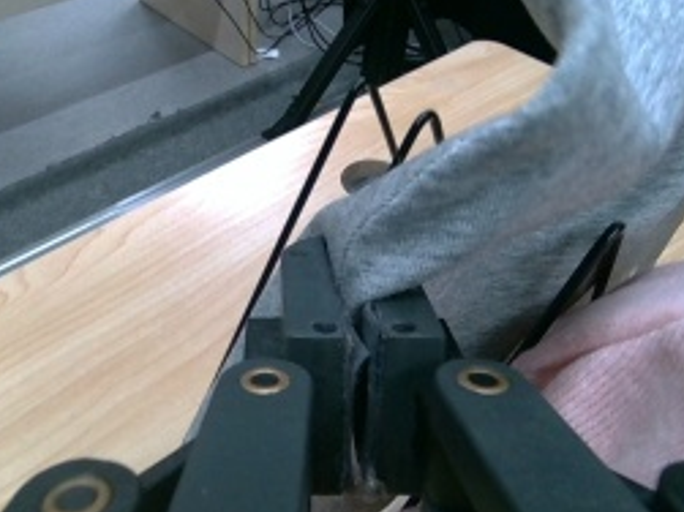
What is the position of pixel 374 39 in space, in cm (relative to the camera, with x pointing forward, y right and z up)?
(147.2, 7.7, 53.5)

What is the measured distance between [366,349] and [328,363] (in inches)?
0.48

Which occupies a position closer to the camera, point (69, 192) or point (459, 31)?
point (69, 192)

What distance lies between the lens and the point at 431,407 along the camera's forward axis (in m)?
0.074

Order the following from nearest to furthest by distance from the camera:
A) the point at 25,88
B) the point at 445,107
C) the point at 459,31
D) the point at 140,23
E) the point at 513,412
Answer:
1. the point at 513,412
2. the point at 445,107
3. the point at 25,88
4. the point at 459,31
5. the point at 140,23

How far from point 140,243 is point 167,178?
975mm

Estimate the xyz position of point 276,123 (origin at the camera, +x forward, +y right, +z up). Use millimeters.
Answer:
(1462, -165, 328)

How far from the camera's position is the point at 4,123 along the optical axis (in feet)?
4.503

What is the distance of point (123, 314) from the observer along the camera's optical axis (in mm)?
338

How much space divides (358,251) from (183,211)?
1.062 ft

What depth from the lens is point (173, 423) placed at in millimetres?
295

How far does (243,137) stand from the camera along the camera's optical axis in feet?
4.669

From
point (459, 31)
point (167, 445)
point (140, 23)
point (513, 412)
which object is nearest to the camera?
point (513, 412)

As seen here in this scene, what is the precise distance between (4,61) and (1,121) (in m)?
0.295

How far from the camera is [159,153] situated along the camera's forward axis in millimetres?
1355

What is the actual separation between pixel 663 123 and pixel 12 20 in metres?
2.061

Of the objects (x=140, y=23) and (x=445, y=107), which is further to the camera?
(x=140, y=23)

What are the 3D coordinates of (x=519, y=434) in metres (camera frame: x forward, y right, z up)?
(0.065, 0.018, -0.019)

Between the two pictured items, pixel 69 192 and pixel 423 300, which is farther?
pixel 69 192

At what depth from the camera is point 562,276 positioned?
141 mm

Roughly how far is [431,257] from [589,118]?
31 millimetres

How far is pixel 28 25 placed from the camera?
66.85 inches

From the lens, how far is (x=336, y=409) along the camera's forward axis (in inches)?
3.20
